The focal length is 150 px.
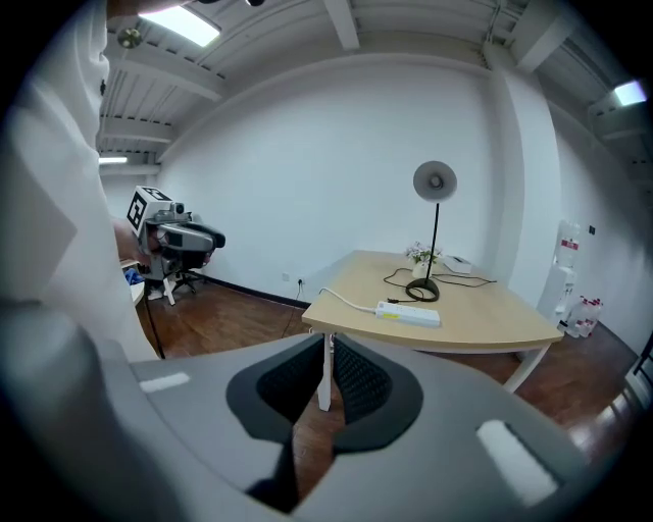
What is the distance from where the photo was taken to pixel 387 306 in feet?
1.523

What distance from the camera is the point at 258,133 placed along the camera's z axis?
1.345 meters

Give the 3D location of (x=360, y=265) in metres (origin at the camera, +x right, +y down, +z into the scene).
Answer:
(0.205, 0.041, 0.938)

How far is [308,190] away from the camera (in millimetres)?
1360

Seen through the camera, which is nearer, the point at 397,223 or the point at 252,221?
the point at 397,223

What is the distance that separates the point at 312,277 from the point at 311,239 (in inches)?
16.45

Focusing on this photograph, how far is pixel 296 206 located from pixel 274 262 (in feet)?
2.306

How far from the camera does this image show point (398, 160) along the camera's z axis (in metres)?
1.038

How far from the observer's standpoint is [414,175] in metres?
0.431

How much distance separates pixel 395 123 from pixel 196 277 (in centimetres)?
359.5

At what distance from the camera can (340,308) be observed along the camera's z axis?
0.511 metres

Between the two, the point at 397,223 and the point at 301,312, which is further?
the point at 301,312

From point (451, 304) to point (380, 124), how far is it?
1369 mm

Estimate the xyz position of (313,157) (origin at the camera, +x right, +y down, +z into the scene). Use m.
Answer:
(-0.125, -0.926, 1.254)

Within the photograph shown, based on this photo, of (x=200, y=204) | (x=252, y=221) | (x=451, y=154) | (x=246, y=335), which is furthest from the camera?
(x=200, y=204)

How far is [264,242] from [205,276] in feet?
5.754

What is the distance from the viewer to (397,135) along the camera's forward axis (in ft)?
3.193

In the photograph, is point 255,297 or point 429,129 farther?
point 255,297

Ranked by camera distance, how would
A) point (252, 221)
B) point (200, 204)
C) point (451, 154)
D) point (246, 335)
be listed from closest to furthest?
point (451, 154), point (246, 335), point (252, 221), point (200, 204)

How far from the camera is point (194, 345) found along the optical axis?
1099 mm

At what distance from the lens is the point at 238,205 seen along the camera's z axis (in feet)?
5.577

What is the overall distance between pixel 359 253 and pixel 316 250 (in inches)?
18.35

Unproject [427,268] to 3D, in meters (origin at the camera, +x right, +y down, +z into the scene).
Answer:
(0.481, 0.047, 0.670)
